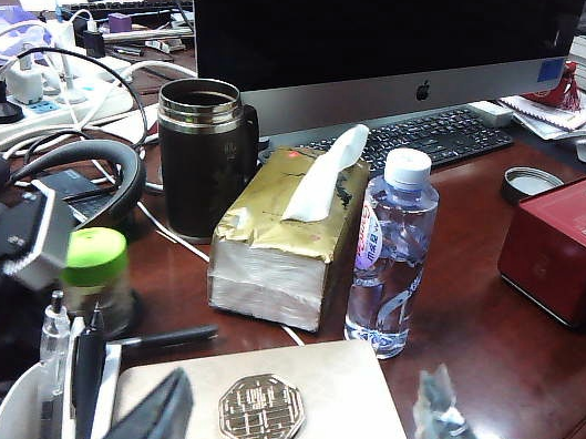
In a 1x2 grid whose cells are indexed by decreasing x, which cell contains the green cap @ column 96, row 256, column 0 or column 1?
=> column 1
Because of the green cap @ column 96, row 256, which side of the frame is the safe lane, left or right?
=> right
